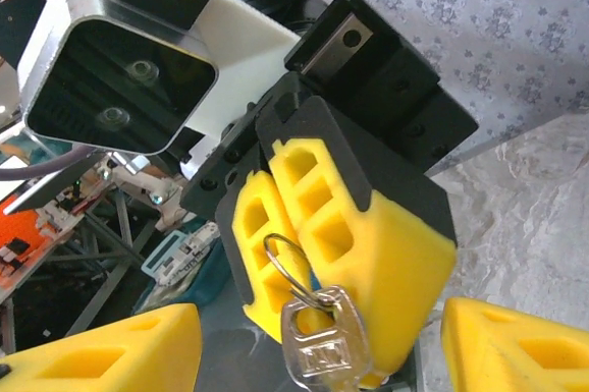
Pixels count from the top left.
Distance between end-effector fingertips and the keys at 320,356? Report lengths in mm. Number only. 11
